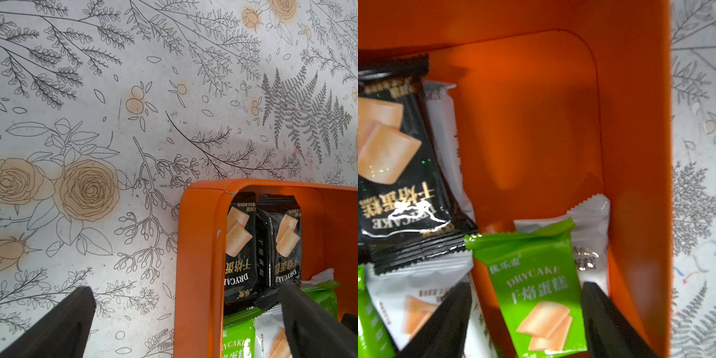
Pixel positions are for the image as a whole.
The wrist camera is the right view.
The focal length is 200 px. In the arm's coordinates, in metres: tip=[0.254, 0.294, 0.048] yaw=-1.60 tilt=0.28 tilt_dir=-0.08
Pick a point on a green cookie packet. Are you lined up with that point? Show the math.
Green cookie packet: pixel (537, 309)
Where the gripper would land: (527, 286)
Gap right in the picture: about 0.004 m
Gap up in the picture: about -0.013 m
Picture right, in the arm's axes = (cos(yaw), sin(yaw)) = (cos(-1.60), sin(-1.60)) = (-0.029, -1.000)
Picture up, in the arm's axes = (-sin(yaw), cos(yaw)) = (1.000, -0.029)
Move = gap right * picture right + gap up * picture up = 0.004 * (-0.029, -1.000) + (-0.013) * (1.000, -0.029) = (-0.013, -0.004) m
Goal = tip + move = (0.254, 0.294) + (-0.013, -0.004) = (0.241, 0.290) m
Distance to move = sqrt((-0.013)^2 + (-0.004)^2) = 0.014 m
Lined up (within 0.02 m)? 0.014 < 0.02, so yes
